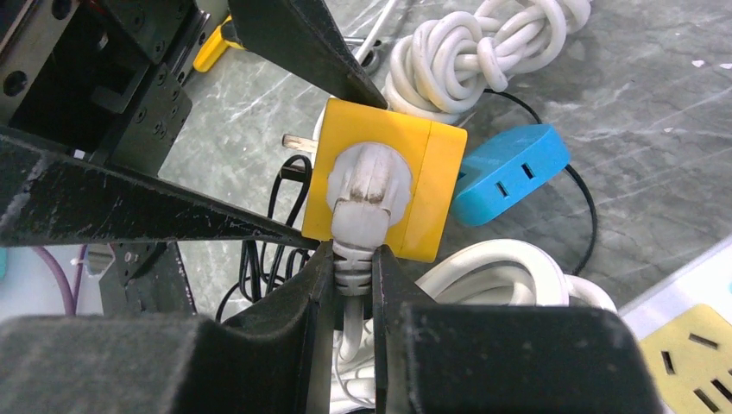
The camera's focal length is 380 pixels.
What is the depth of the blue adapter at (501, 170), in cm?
15.4
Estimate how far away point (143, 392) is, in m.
0.030
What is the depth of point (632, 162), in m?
0.183
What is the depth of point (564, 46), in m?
0.216
